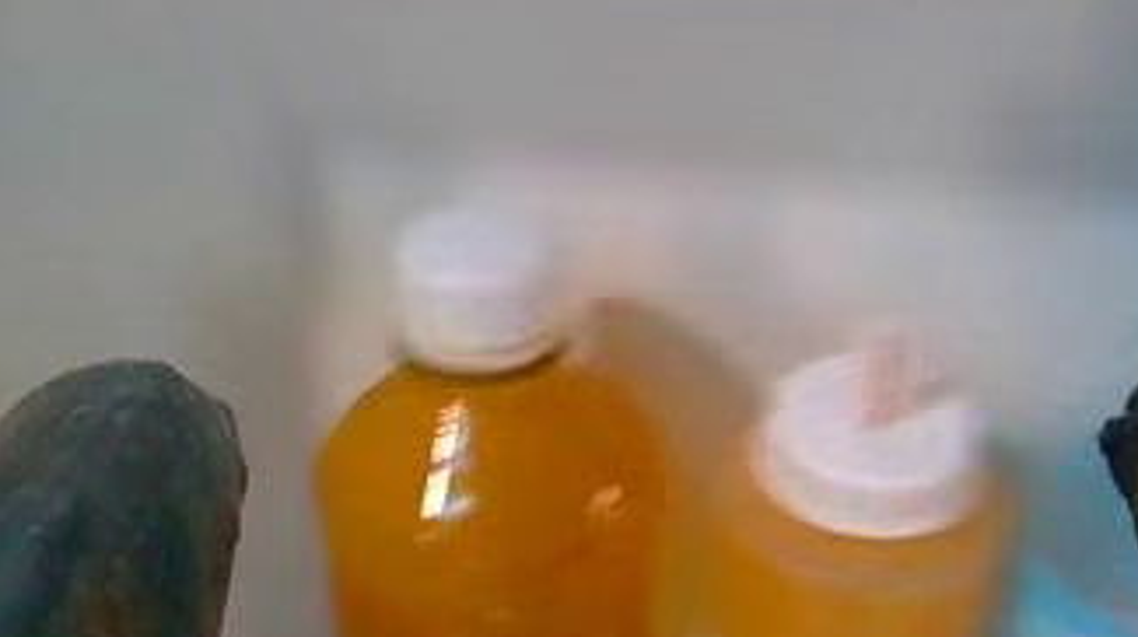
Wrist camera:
(1) What's the camera depth reading for the orange juice bottle at (488, 491)? (Unit: inches)
Solution: 10.4 inches
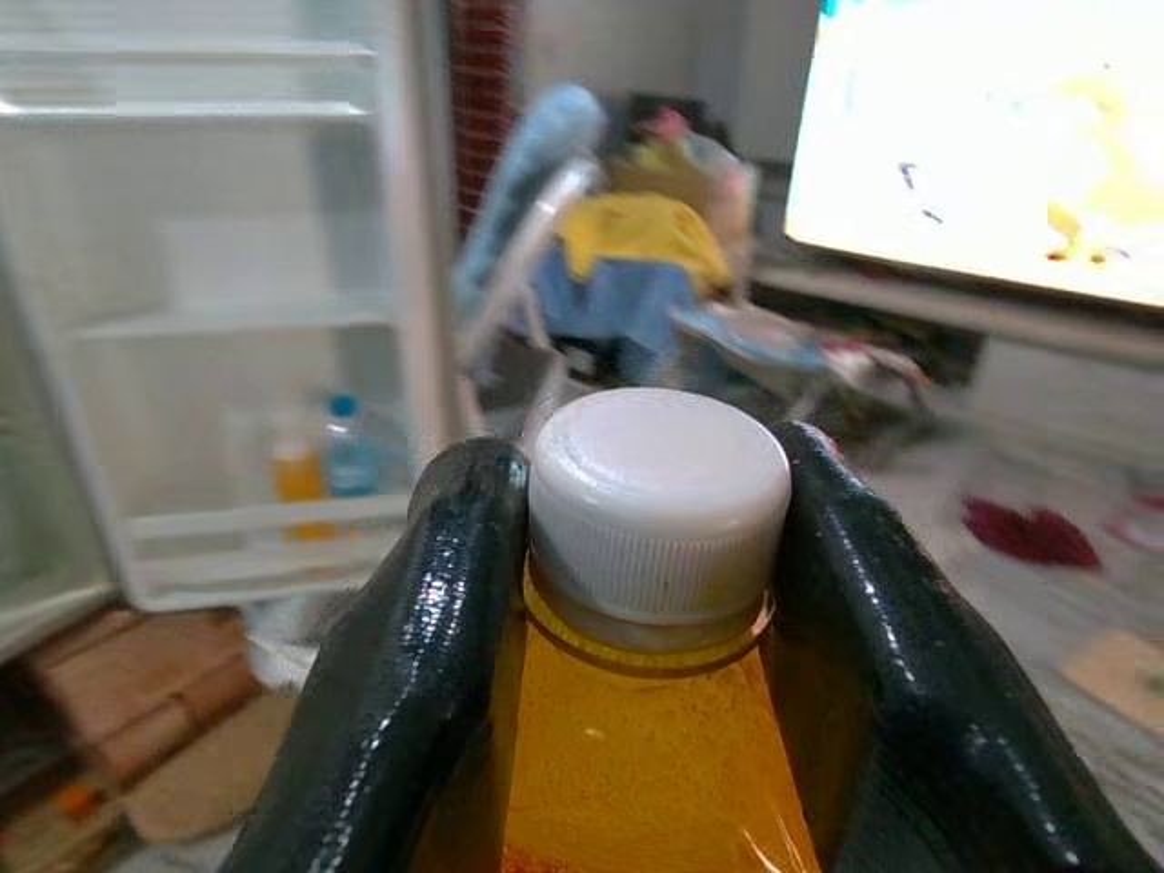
(2) What's the camera depth reading for the white cap at (661, 490)? (Unit: inches)
Solution: 2.8 inches
